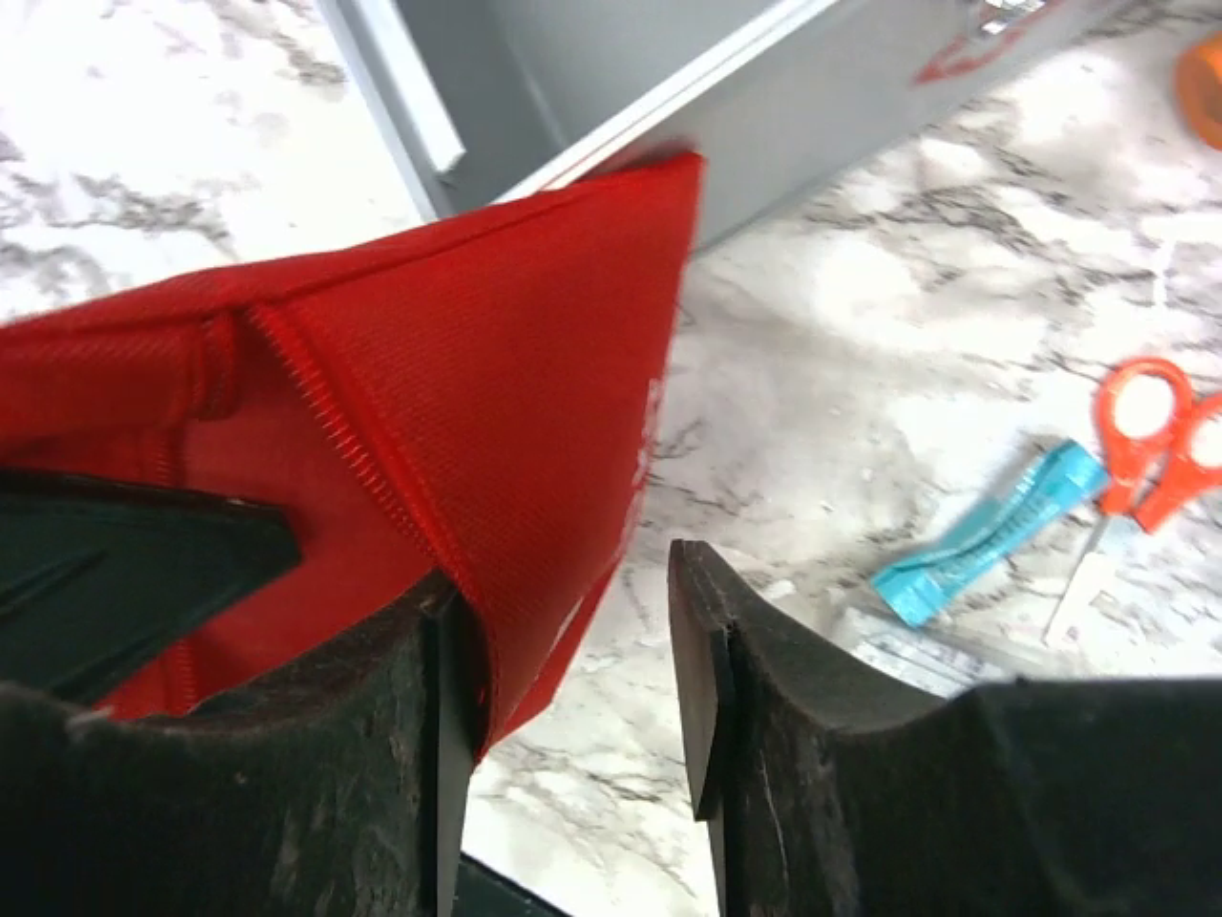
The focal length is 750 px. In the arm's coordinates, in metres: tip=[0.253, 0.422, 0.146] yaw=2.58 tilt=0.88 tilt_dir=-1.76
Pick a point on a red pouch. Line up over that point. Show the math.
Red pouch: at (440, 390)
Going straight down, the gripper lands at: (580, 554)
Offset right in the image ≈ -0.004 m
Offset up in the image ≈ 0.032 m
Image right, in the arm's axes = (cos(yaw), sin(yaw)) = (cos(2.58), sin(2.58)) = (-0.846, 0.533)
Image up, in the arm's axes = (-sin(yaw), cos(yaw)) = (-0.533, -0.846)
Move = offset right · image right + offset up · image up = -0.004 · (-0.846, 0.533) + 0.032 · (-0.533, -0.846) = (-0.014, -0.029) m
Target = tip + move = (0.253, 0.422) + (-0.014, -0.029) = (0.239, 0.393) m
Distance to move = √((-0.014)² + (-0.029)²) = 0.032 m
Lined up before the move (within 0.02 m)? 0.032 ≥ 0.02, so no
